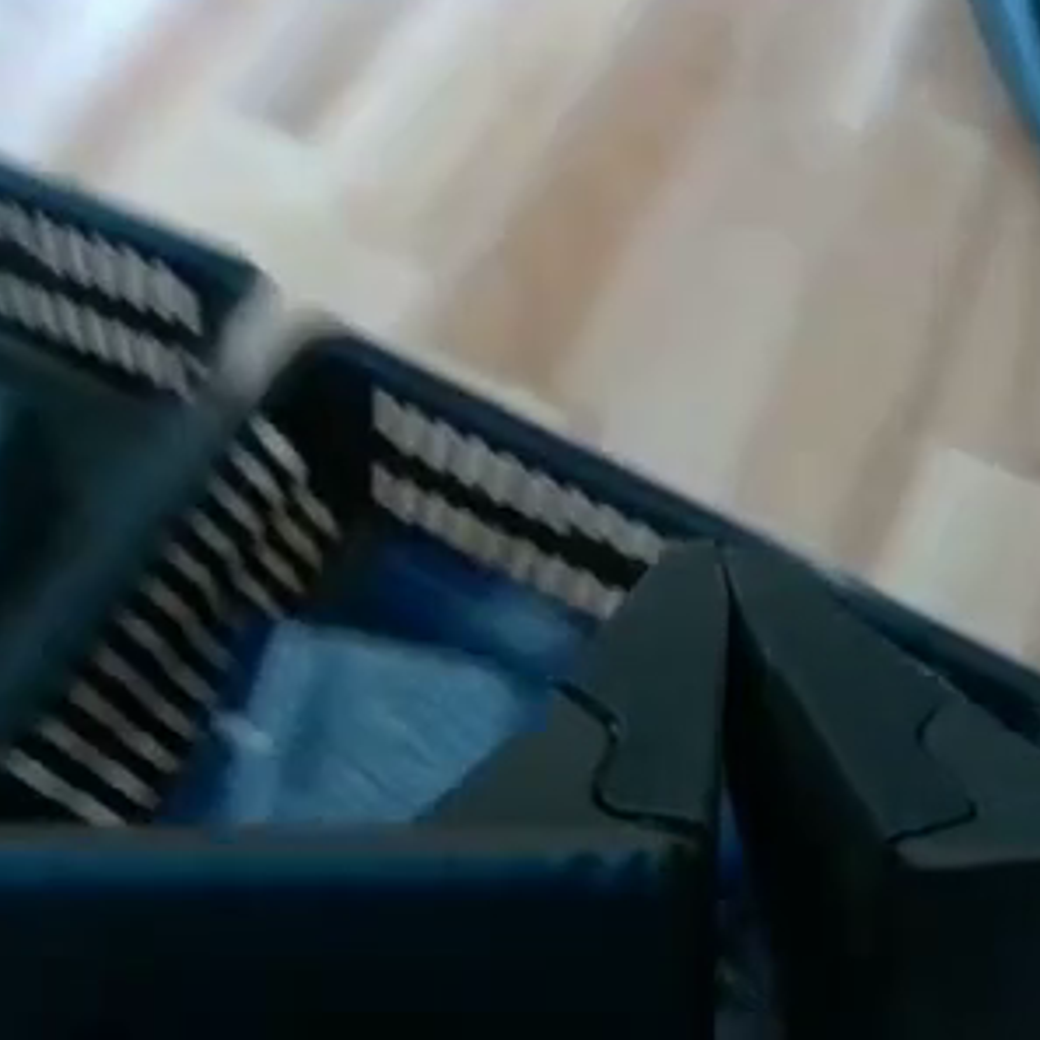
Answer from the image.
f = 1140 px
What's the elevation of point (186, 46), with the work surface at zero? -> 0.0 in.
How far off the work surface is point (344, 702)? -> 1.4 in.
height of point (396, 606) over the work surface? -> 1.0 in.
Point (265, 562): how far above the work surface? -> 0.9 in.
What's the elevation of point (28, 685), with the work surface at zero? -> 2.2 in.
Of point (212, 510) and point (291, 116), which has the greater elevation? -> Point (212, 510).
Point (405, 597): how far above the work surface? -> 1.1 in.
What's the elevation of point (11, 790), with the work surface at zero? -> 1.8 in.
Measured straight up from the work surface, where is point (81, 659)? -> 2.0 in.
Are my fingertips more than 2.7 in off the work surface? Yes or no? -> Yes.
